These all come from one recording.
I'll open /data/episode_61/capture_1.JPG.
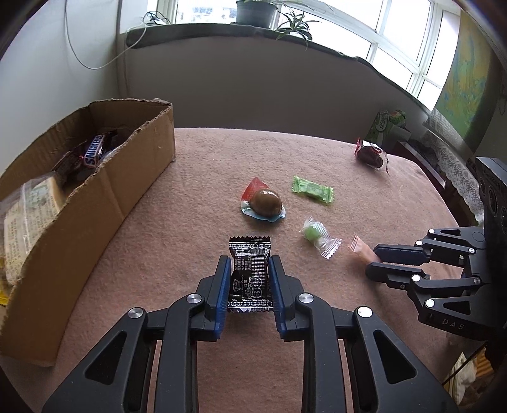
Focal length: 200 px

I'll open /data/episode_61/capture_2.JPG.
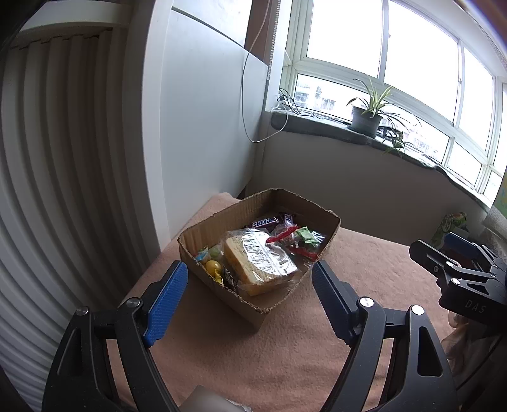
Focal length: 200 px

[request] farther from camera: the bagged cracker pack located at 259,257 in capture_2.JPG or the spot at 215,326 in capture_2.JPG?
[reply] That would be the bagged cracker pack located at 259,257 in capture_2.JPG.
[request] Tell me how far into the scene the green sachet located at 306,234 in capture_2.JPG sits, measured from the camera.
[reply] About 336 mm.
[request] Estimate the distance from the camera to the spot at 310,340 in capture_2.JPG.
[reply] It's roughly 213 mm from the lens.
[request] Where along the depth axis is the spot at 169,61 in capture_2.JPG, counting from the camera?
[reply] The camera is 192 mm from the spot at 169,61 in capture_2.JPG.
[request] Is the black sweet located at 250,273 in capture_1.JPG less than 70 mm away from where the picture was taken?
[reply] No.
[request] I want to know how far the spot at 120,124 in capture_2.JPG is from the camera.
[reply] It's 200 mm away.
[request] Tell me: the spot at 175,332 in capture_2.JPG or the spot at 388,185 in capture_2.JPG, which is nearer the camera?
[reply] The closer one is the spot at 175,332 in capture_2.JPG.
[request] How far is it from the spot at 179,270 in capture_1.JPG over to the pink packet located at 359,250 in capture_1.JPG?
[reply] Roughly 154 mm.
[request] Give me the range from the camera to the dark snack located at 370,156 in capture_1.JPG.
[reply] 268 mm, roughly.
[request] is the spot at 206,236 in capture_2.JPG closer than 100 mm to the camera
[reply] No.
